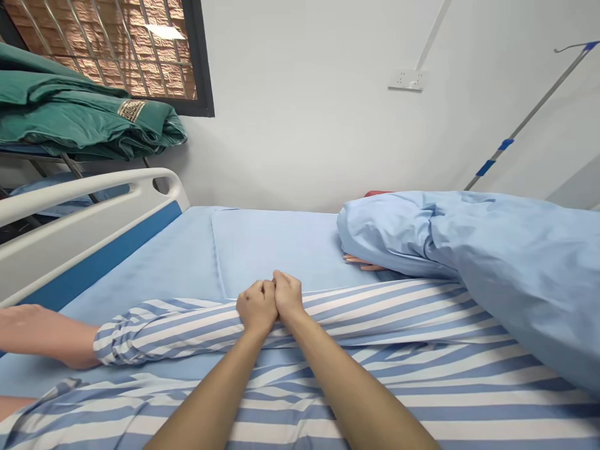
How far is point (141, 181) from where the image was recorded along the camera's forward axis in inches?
22.06

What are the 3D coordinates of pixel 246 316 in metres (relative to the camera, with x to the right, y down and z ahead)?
(-0.090, 0.203, 0.319)

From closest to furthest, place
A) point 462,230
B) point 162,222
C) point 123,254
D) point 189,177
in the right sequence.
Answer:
point 462,230 < point 123,254 < point 162,222 < point 189,177

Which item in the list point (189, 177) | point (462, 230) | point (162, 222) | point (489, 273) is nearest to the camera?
point (489, 273)

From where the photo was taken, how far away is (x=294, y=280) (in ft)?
1.208

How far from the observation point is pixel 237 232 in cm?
71.0

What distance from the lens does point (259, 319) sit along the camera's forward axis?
30.1cm

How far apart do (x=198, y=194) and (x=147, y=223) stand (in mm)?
645

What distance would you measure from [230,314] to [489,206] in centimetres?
57.0

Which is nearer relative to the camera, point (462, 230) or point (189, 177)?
point (462, 230)

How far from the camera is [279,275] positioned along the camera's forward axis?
367mm

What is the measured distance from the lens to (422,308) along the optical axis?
0.390m

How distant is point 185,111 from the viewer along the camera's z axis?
0.984m

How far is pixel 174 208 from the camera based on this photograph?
77.6cm

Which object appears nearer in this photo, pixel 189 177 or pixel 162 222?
pixel 162 222

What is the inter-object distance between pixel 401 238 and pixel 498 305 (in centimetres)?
20.5

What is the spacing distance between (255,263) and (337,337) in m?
0.324

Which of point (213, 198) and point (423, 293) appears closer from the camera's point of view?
point (423, 293)

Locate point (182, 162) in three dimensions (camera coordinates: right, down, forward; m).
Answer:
(-0.724, -0.504, 1.139)

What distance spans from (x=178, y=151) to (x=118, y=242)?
35.82 inches

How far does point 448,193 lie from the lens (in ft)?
1.811

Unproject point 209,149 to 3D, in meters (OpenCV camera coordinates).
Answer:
(-0.542, -0.595, 1.122)

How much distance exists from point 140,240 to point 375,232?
0.717 m
